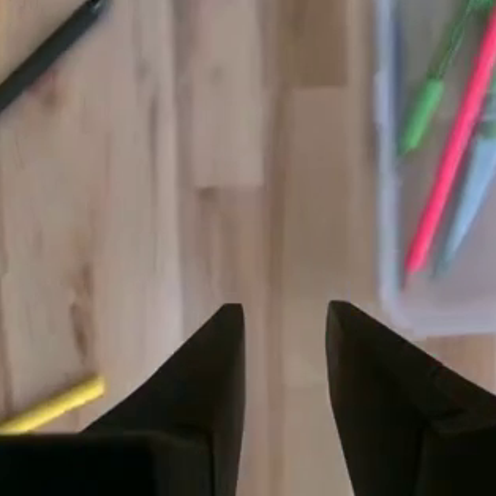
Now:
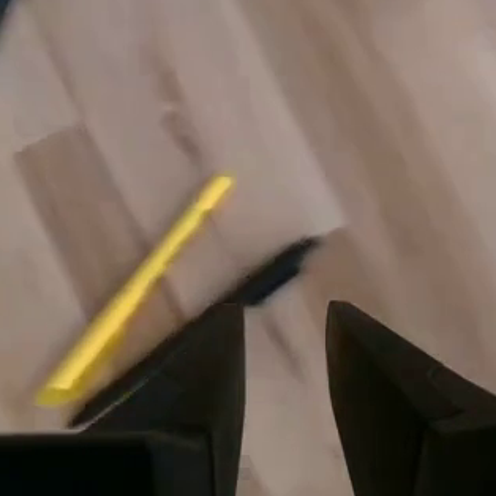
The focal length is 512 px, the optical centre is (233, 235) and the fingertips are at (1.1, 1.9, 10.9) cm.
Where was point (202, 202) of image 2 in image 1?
[71, 399]
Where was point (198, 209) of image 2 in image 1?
[65, 402]
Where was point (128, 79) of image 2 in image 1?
[53, 257]
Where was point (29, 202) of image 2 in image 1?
out of view
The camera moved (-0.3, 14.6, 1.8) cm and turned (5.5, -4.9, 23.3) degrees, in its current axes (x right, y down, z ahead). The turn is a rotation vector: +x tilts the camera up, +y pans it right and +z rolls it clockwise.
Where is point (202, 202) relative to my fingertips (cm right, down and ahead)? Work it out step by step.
Match in image 1: (71, 399)
Lens distortion: small
With the camera's turn undone = (71, 399) rotated by (-5.5, 4.9, -23.3) degrees = (200, 494)
Disparity in y = 494 - 202 = 292 px
Pixels from centre = 494 - 235 = 259 px
Depth = (focal length · move down - pixels from centre · move ahead) / disparity = (512 · 14.6 - 259 · 1.8) / 292 = (7475.2 - 466.2) / 292 = 7009 / 292 = 24.0 cm
Right of the camera = (x - centre x) · depth / focal length = (202 - 233) · 24.0 / 512 = -1.5 cm
Down from the camera = (y - centre y) · depth / focal length = (202 - 235) · 24.0 / 512 = -1.5 cm
Offset = (right, down, depth) - fingertips = (-1.5, -1.5, 24.0) - (1.1, 1.9, 10.9) = (-2.6, -3.4, 13.1) cm
Would the fingertips close on that exact spot? no
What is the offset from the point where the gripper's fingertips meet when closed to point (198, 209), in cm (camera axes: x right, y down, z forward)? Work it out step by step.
Match in image 1: (65, 402)
Lens distortion: small
With the camera's turn undone = (65, 402) rotated by (-5.5, 4.9, -23.3) degrees = (196, 500)
Disparity in y = 500 - 209 = 291 px
Pixels from centre = 500 - 235 = 265 px
Depth = (focal length · move down - pixels from centre · move ahead) / disparity = (512 · 14.6 - 265 · 1.8) / 291 = (7475.2 - 477) / 291 = 6998.2 / 291 = 24.0 cm
Right of the camera = (x - centre x) · depth / focal length = (198 - 233) · 24.0 / 512 = -1.6 cm
Down from the camera = (y - centre y) · depth / focal length = (209 - 235) · 24.0 / 512 = -1.2 cm
Offset = (right, down, depth) - fingertips = (-1.6, -1.2, 24.0) - (1.1, 1.9, 10.9) = (-2.7, -3.1, 13.1) cm
Would the fingertips close on that exact spot? no
